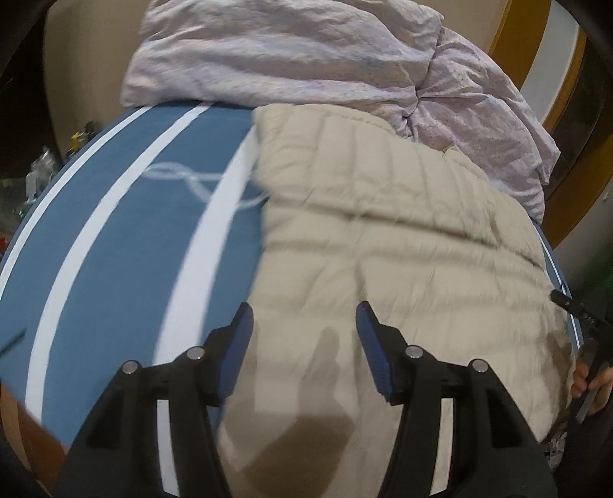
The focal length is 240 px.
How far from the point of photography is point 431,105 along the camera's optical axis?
0.39 meters

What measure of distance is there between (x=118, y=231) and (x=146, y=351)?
0.387 ft

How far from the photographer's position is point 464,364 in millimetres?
136

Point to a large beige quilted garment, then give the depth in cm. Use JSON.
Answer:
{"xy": [402, 238], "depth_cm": 20.0}

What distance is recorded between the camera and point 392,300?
0.16m

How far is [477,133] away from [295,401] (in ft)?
1.90

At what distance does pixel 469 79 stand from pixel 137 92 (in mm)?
684

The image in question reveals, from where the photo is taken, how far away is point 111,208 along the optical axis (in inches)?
7.07

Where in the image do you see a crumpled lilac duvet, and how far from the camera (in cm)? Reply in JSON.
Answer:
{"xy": [306, 57], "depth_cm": 31.6}

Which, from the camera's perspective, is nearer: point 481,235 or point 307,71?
point 481,235

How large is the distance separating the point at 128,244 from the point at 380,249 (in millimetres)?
218

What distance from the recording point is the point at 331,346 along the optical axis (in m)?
0.14

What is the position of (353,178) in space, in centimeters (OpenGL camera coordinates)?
(4.7, 6.9, -22.2)

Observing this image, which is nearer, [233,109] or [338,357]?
[338,357]

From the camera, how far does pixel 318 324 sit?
0.464ft

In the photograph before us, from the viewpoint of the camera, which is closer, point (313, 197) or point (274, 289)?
point (274, 289)

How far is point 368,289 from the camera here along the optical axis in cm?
16.4

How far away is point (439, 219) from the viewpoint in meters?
0.22

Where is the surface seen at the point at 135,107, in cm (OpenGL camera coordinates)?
(-35.3, 29.5, -32.5)
